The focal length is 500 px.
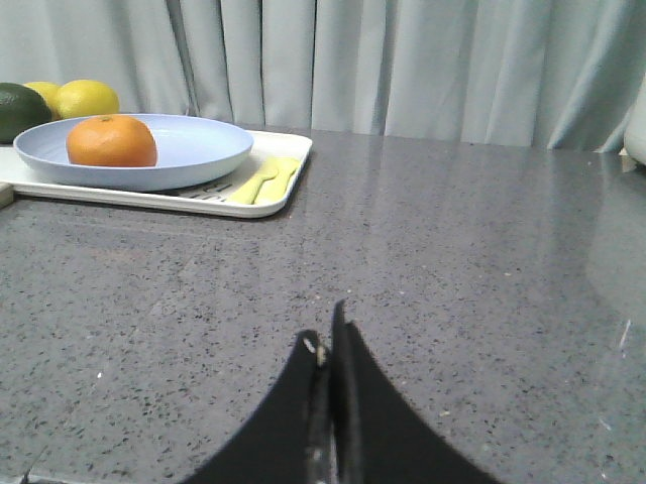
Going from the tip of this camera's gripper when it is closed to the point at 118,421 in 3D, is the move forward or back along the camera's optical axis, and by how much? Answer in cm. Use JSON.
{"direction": "forward", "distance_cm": 9.6}

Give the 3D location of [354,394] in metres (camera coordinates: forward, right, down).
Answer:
(0.083, 0.006, 0.027)

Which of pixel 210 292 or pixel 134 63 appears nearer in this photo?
pixel 210 292

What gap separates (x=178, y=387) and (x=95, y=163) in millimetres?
255

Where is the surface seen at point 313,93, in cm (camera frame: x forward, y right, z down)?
(74.1, -0.9, -20.4)

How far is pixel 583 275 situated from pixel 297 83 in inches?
19.72

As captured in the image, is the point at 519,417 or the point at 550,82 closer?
the point at 519,417

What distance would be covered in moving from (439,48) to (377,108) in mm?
116

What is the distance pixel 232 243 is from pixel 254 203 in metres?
0.072

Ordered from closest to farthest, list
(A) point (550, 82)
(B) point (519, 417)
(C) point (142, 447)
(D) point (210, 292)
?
1. (C) point (142, 447)
2. (B) point (519, 417)
3. (D) point (210, 292)
4. (A) point (550, 82)

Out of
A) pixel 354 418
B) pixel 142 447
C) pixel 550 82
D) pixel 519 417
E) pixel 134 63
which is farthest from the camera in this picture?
pixel 134 63

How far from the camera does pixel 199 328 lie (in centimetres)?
27.6

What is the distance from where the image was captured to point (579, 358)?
0.899 ft

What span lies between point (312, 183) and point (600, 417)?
350 mm

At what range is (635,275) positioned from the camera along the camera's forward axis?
371 millimetres

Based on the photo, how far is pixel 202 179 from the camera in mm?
456

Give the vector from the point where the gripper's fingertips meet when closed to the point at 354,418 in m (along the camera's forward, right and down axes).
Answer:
(-0.040, 0.002, -0.003)

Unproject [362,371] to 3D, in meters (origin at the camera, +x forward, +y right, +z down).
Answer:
(0.091, 0.008, 0.026)

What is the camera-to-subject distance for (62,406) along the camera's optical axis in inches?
8.59

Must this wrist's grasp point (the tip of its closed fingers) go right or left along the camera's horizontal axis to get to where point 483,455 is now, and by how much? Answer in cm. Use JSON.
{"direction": "right", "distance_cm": 6.6}

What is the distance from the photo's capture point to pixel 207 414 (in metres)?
0.219

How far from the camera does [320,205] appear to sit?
1.513 ft

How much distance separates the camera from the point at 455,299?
1.056 ft

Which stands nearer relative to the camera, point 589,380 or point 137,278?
point 589,380

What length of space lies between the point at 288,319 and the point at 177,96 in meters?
0.567

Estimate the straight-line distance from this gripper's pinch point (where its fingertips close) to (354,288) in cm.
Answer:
21.1

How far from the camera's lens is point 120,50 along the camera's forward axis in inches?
29.18
